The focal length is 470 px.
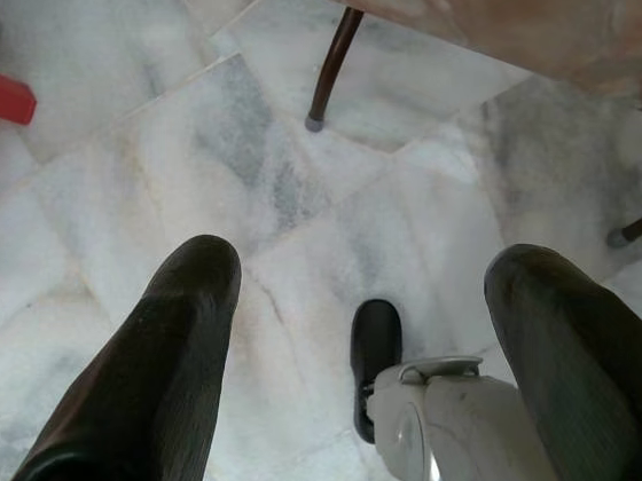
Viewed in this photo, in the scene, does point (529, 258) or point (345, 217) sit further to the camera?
point (345, 217)

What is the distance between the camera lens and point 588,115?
663 mm

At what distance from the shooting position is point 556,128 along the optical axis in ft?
2.176

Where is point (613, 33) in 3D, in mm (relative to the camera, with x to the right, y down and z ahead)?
(228, -161, 352)

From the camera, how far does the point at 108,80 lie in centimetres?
68.7

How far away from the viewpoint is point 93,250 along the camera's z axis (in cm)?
67.0

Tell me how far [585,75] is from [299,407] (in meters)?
0.524

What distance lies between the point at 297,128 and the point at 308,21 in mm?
162

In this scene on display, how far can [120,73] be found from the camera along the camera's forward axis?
2.253 ft

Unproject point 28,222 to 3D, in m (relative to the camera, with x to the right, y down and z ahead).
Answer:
(-0.423, -0.025, 0.675)

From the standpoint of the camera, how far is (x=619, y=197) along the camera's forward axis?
655 millimetres

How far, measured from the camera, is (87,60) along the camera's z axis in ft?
2.262

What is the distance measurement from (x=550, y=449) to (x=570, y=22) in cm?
38.2

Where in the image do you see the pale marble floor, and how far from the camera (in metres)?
(192, 179), 0.672 metres

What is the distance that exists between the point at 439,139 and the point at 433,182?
0.211 ft

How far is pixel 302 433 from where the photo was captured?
2.100ft

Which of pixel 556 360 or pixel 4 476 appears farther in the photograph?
pixel 4 476

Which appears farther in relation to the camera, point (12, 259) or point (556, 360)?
point (12, 259)
